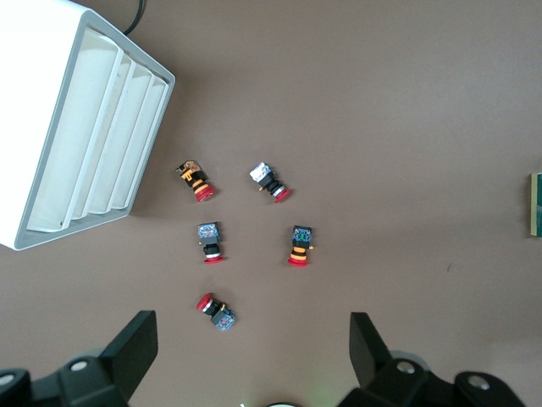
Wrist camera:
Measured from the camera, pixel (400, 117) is 61.9 centimetres away.
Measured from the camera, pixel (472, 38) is 59.7 centimetres away.
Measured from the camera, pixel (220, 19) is 60.3 centimetres away.
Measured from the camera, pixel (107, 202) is 56.3 centimetres away.
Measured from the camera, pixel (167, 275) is 67.1 centimetres away.
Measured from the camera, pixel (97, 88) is 40.7 centimetres away.
